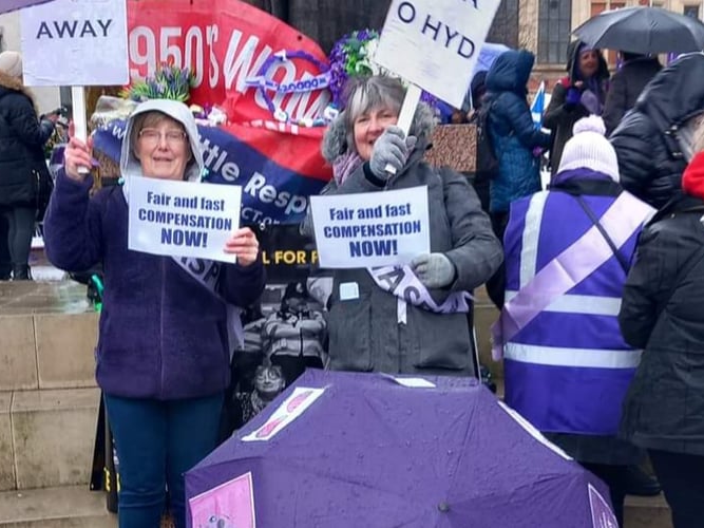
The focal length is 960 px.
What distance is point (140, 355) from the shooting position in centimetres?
305

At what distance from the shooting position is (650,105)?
11.7 ft

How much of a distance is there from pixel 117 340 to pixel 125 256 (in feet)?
0.90

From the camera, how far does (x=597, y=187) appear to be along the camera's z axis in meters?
3.24

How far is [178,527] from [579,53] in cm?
460

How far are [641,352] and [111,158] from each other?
217 cm

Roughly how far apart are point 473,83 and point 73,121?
14.7 feet

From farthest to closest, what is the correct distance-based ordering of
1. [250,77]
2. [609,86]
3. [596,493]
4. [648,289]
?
1. [609,86]
2. [250,77]
3. [648,289]
4. [596,493]

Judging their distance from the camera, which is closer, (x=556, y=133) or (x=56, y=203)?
(x=56, y=203)

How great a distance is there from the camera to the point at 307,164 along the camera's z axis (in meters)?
3.94

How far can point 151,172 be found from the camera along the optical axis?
307 cm

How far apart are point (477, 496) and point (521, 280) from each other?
1729 mm

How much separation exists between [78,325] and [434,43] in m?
2.36

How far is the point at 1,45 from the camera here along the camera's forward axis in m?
30.6

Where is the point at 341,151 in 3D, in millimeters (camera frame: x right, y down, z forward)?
(-37, -388, 3301)

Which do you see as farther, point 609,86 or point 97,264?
point 609,86

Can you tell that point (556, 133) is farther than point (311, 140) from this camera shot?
Yes

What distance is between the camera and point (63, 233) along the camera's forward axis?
2.97 meters

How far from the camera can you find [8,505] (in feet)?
13.5

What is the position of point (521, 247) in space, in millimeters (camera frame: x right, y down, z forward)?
(588, -57, 3317)

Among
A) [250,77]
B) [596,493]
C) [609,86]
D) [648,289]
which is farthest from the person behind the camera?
[609,86]

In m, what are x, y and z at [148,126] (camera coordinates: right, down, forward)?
(-0.66, -0.44, 3.07)

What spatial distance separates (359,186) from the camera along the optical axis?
3083mm
